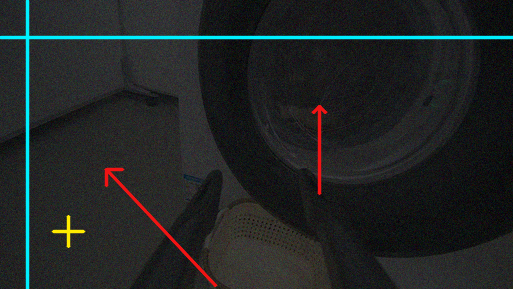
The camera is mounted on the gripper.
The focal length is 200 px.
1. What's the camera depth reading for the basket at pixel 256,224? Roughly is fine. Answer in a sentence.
I'd say 0.49 meters.
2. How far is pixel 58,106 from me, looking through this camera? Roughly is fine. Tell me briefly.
Somewhere near 0.74 meters.
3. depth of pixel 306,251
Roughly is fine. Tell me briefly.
Looks like 0.46 meters.
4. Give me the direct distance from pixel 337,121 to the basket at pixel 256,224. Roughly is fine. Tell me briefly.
Just about 0.31 meters.
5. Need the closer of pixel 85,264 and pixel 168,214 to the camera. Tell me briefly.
Pixel 85,264, I think.
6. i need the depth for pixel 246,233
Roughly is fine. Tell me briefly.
Around 0.50 meters.
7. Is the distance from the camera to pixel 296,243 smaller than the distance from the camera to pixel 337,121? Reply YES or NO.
NO
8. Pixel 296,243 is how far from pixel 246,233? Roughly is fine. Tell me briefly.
roughly 0.13 meters
